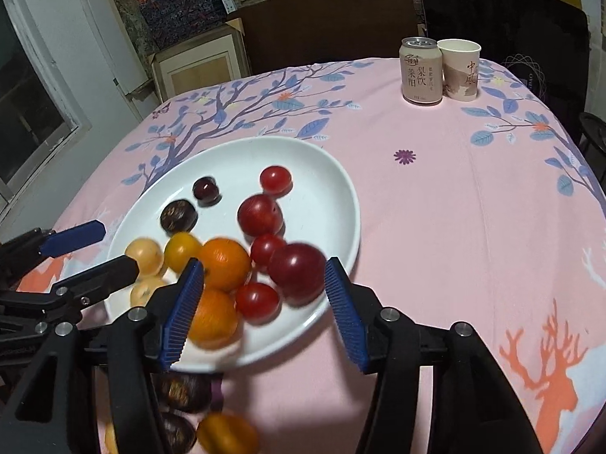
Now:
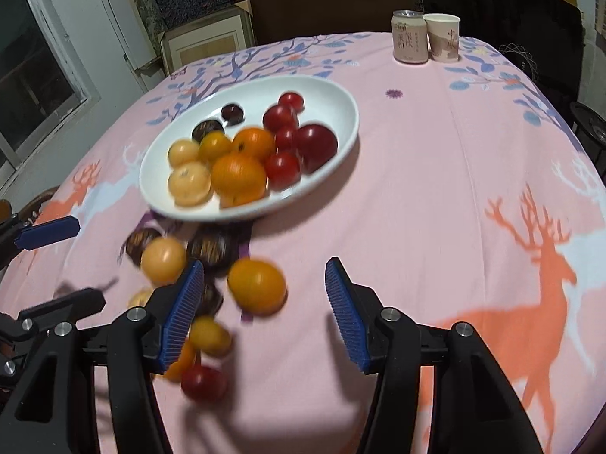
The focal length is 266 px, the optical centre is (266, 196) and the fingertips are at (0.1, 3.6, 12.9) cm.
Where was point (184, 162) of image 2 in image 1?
[148, 268]
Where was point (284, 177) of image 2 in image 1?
[259, 314]
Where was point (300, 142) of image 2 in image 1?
[279, 274]
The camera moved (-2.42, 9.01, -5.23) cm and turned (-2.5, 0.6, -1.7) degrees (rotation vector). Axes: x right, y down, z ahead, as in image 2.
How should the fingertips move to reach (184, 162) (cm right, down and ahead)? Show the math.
In image 1: (148, 268)
Lens distortion: too large to triangulate
Depth by eye ≈ 27.6 cm
Right of the camera ≈ -8.8 cm
Down from the camera ≈ -3.7 cm
Offset = (right, down, depth) − fingertips = (-8.8, -3.7, 27.6) − (0.1, 3.6, 12.9) = (-8.9, -7.3, 14.7) cm
Between the fingers? no
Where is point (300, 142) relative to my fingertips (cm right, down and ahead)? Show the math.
In image 1: (279, 274)
Lens distortion: small
Without the rotation = (279, 274) rotated by (2.5, -0.6, 1.7) degrees = (274, 262)
Shift in y = 262 − 142 = 120 px
Pixels from centre = 262 − 196 = 66 px
Depth = (focal length × move down − pixels from centre × move ahead) ÷ shift = (266 × 9.01 − 66 × (-5.23)) ÷ 120 = (2396.66 − (-345.18)) ÷ 120 = 2741.84 ÷ 120 = 22.8 cm
Right of the camera = (x − centre x) × depth ÷ focal length = (300 − 266) × 22.8 ÷ 266 = 2.9 cm
Down from the camera = (y − centre y) × depth ÷ focal length = (142 − 196) × 22.8 ÷ 266 = -4.6 cm
Offset = (right, down, depth) − fingertips = (2.9, -4.6, 22.8) − (0.1, 3.6, 12.9) = (2.8, -8.2, 9.9) cm
Between the fingers? no
